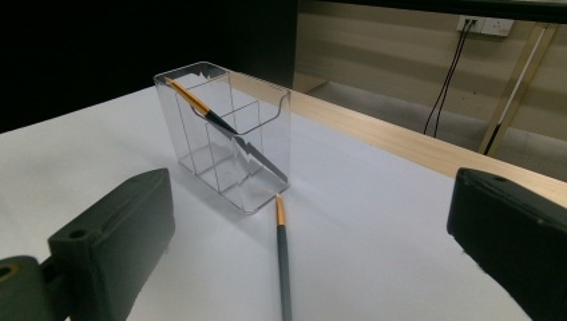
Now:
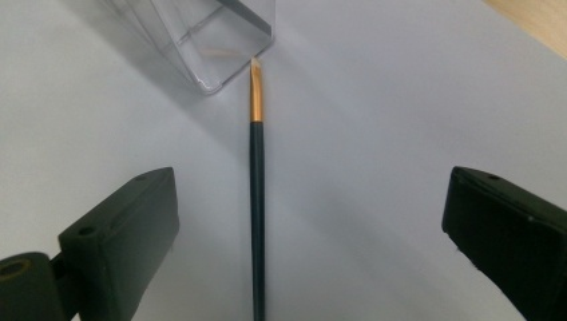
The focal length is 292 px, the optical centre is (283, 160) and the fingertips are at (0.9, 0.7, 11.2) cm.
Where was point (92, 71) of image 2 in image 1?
[176, 205]
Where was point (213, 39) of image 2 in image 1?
[252, 185]
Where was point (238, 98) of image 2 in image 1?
[268, 216]
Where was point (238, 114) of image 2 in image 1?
[268, 224]
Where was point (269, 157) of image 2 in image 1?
[290, 247]
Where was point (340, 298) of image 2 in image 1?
out of view
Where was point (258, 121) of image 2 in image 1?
[282, 224]
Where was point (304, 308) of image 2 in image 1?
out of view
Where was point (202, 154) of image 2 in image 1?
[244, 247]
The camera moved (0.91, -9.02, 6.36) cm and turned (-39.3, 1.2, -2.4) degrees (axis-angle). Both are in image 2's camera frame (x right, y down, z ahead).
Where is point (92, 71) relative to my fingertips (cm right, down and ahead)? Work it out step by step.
In image 1: (176, 205)
Lens distortion: small
With the camera's turn undone = (176, 205) rotated by (39.3, -1.2, 2.4) degrees = (154, -19)
Disparity in y = -19 - 71 = -90 px
Pixels from centre = -19 - 160 = -179 px
Depth = (focal length · move down - pixels from centre · move ahead) / disparity = (292 · (-9.02) - (-179) · 6.36) / (-90) = (-2633.84 - (-1138.44)) / (-90) = -1495.4 / (-90) = 16.6 cm
Right of the camera = (x - centre x) · depth / focal length = (92 - 283) · 16.6 / 292 = -10.9 cm
Down from the camera = (y - centre y) · depth / focal length = (71 - 160) · 16.6 / 292 = -5.1 cm
From the fingertips = (right, down, depth) - fingertips = (-10.9, -5.1, 16.6) - (0.9, 0.7, 11.2) = (-11.8, -5.8, 5.4) cm
If I closed now, would that point be between the fingertips? no
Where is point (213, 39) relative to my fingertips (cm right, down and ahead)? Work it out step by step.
In image 1: (252, 185)
Lens distortion: small
With the camera's turn undone = (252, 185) rotated by (39.3, -1.2, 2.4) degrees = (242, -42)
Disparity in y = -42 - 39 = -81 px
Pixels from centre = -42 - 160 = -202 px
Depth = (focal length · move down - pixels from centre · move ahead) / disparity = (292 · (-9.02) - (-202) · 6.36) / (-81) = (-2633.84 - (-1284.72)) / (-81) = -1349.12 / (-81) = 16.7 cm
Right of the camera = (x - centre x) · depth / focal length = (213 - 283) · 16.7 / 292 = -4.0 cm
Down from the camera = (y - centre y) · depth / focal length = (39 - 160) · 16.7 / 292 = -6.9 cm
From the fingertips = (right, down, depth) - fingertips = (-4.0, -6.9, 16.7) - (0.9, 0.7, 11.2) = (-4.9, -7.6, 5.5) cm
If I closed now, would that point be between the fingertips? no
